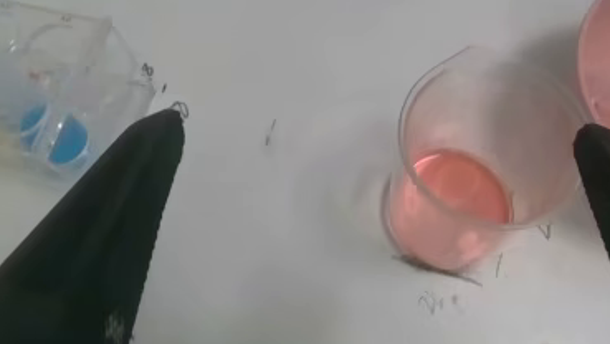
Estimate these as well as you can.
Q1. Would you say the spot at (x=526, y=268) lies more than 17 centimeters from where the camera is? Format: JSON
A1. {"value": true}

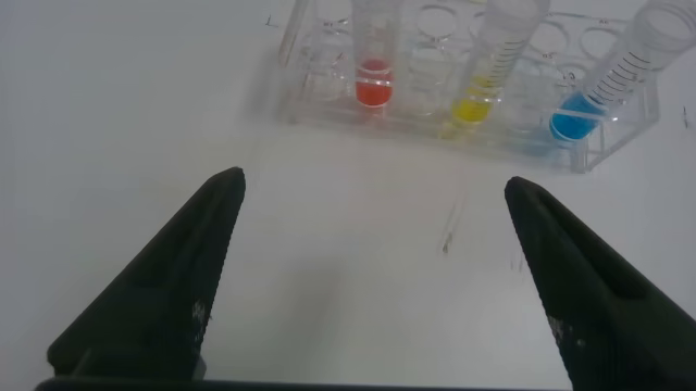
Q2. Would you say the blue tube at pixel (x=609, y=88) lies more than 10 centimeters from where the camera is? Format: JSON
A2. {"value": true}

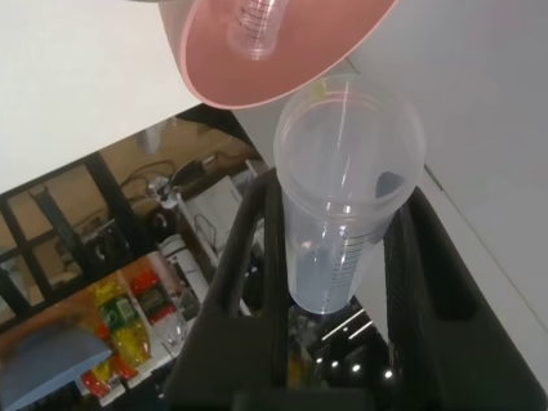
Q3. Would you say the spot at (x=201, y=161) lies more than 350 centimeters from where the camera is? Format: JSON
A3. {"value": false}

